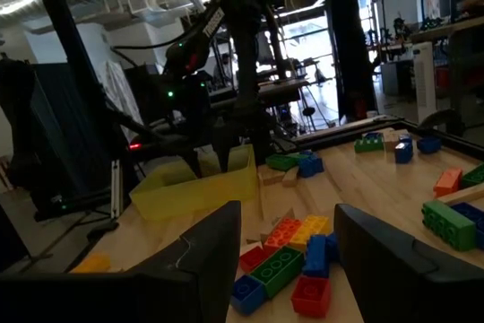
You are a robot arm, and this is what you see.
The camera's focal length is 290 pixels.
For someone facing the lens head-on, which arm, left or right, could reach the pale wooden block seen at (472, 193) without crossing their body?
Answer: left
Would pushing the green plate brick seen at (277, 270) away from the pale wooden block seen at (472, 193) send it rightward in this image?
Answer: no
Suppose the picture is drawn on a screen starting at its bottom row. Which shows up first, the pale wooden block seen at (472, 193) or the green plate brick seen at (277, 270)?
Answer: the green plate brick
